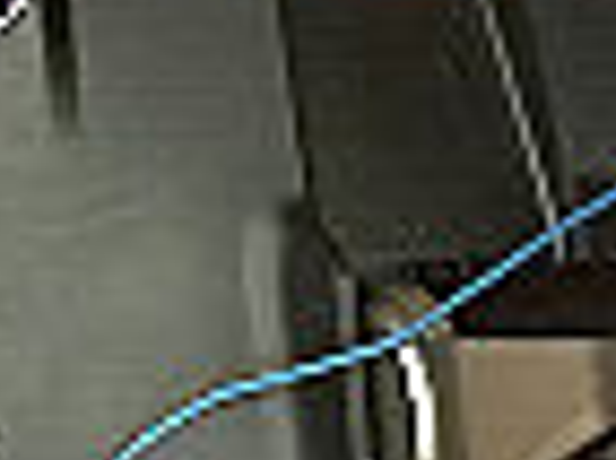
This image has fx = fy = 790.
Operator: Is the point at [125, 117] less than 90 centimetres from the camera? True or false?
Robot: true
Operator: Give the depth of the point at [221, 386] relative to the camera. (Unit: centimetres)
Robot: 42.6
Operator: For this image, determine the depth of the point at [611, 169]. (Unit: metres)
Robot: 0.549
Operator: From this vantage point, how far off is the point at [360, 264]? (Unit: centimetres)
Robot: 49.0
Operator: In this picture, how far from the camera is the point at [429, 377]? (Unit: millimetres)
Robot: 377
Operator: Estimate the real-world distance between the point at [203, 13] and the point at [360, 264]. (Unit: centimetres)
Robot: 18.1
